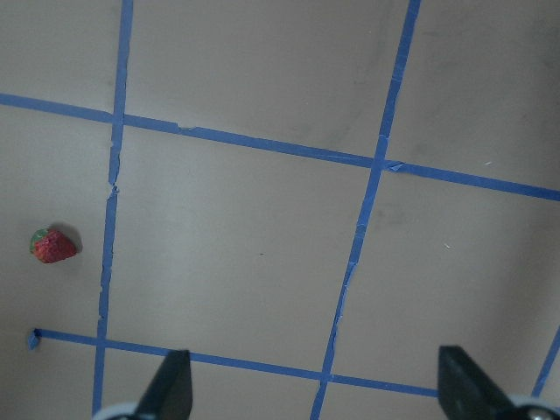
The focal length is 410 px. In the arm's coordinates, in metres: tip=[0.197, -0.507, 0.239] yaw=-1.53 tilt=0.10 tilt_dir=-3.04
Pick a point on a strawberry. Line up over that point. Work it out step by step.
Strawberry: at (51, 247)
Going straight down, the gripper lands at: (294, 222)
Error right in the picture ≈ -0.226 m
Error up in the picture ≈ -0.012 m
Picture right, in the arm's axes = (cos(yaw), sin(yaw)) = (cos(-1.53), sin(-1.53)) = (0.041, -0.999)
Picture up, in the arm's axes = (-sin(yaw), cos(yaw)) = (0.999, 0.041)
Move = error right * picture right + error up * picture up = -0.226 * (0.041, -0.999) + (-0.012) * (0.999, 0.041) = (-0.021, 0.225) m
Goal = tip + move = (0.197, -0.507) + (-0.021, 0.225) = (0.176, -0.282) m
Distance to move = sqrt((-0.021)^2 + 0.225^2) = 0.226 m
Already lined up (within 0.02 m)? 0.226 >= 0.02, so no
